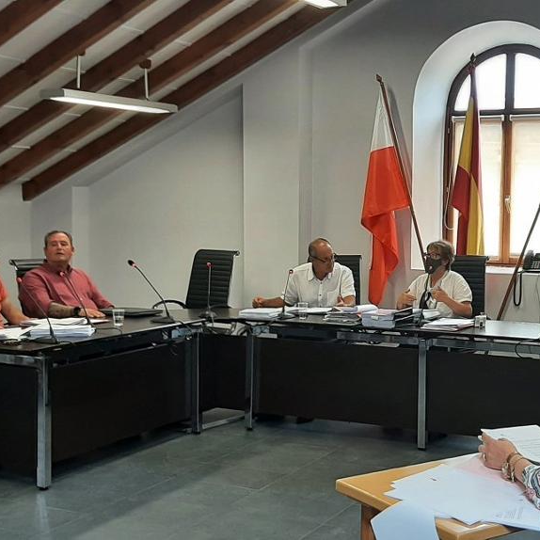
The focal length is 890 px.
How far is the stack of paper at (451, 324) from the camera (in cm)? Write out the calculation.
Edge pixels: (425, 324), (474, 325)
Actual size parallel to the image plane ~ 28.2 cm
Size in the image = sqrt((474 - 425)**2 + (325 - 324)**2) = 49 px
Depth = focal length * actual size / size in the image = 890 * 28.2 / 49 = 512.2 cm
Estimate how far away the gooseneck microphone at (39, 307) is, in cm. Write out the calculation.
Edge pixels: (27, 272), (54, 338)
Actual size parallel to the image plane ~ 34.6 cm
Size in the image = sqrt((54 - 27)**2 + (338 - 272)**2) = 71 px
Depth = focal length * actual size / size in the image = 890 * 34.6 / 71 = 433.7 cm
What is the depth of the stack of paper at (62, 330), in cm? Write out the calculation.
Edge pixels: (28, 331), (95, 331)
Actual size parallel to the image plane ~ 32.2 cm
Size in the image = 95 - 28 = 67 px
Depth = focal length * actual size / size in the image = 890 * 32.2 / 67 = 427.7 cm
